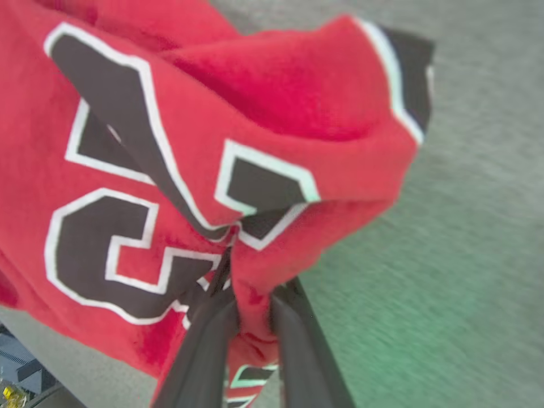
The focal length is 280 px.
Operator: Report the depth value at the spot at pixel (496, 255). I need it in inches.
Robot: Maybe 3.8 inches.
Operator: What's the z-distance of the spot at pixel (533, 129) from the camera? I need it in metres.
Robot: I'd estimate 0.091 metres.
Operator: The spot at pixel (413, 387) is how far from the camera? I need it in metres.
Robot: Approximately 0.106 metres.
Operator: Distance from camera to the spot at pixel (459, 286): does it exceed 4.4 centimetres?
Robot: yes
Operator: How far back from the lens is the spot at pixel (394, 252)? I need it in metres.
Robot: The camera is 0.100 metres from the spot at pixel (394, 252).
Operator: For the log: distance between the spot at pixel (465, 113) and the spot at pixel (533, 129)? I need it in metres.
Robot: Roughly 0.021 metres in a straight line.
